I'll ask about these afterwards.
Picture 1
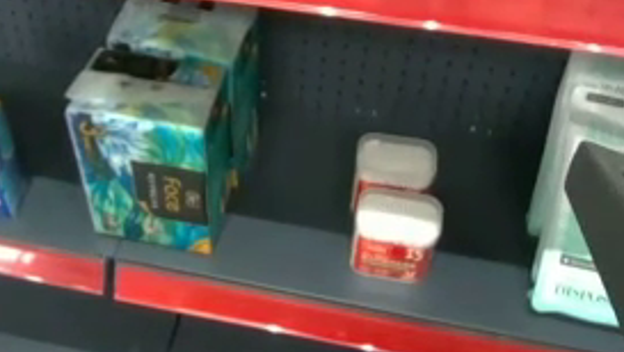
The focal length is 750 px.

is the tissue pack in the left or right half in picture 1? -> left
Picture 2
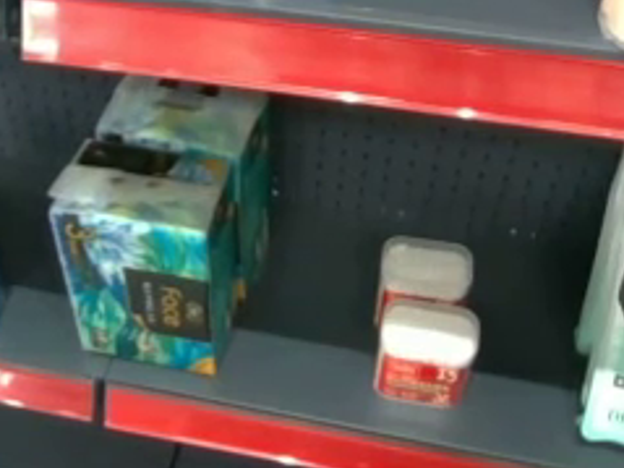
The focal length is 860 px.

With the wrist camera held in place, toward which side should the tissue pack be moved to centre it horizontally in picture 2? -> right
